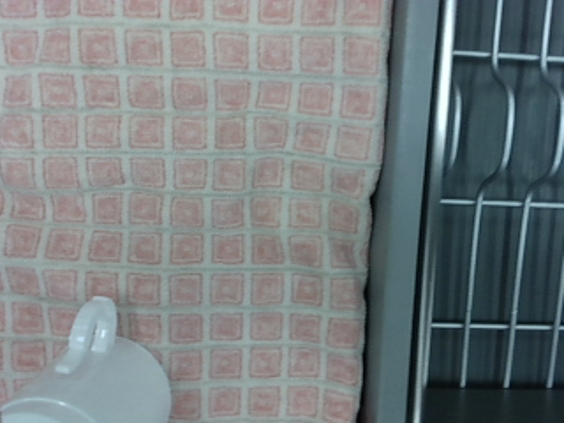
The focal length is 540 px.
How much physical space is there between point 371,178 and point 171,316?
0.131m

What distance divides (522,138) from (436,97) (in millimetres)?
125

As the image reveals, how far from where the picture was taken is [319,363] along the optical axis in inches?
12.04

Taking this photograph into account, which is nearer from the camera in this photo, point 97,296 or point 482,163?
point 97,296

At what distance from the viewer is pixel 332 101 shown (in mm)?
278

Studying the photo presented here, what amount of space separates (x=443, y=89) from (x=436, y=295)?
16.1 cm

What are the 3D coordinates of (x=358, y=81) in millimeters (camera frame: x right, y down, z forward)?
(34, -65, 273)

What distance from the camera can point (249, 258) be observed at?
29.9 centimetres

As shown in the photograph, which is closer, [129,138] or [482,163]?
[129,138]

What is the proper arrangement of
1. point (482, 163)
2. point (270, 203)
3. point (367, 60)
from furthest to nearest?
point (482, 163), point (270, 203), point (367, 60)

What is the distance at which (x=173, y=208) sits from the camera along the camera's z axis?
11.46 inches

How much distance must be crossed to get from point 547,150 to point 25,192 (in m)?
0.322

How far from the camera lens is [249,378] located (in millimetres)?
307

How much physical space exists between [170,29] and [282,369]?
0.633 ft

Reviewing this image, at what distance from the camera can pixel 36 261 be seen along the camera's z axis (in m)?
0.291

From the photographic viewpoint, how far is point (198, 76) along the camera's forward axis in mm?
278

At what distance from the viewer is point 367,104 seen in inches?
10.80

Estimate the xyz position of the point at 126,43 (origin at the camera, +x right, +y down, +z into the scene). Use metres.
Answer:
(-0.083, -0.084, 0.273)

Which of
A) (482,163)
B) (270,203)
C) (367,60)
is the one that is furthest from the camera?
(482,163)

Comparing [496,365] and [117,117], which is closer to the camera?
[117,117]

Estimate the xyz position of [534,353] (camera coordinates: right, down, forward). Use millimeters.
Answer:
(168, 99, 374)

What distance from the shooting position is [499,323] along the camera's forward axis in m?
0.373

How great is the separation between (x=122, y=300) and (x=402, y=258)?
0.496ft
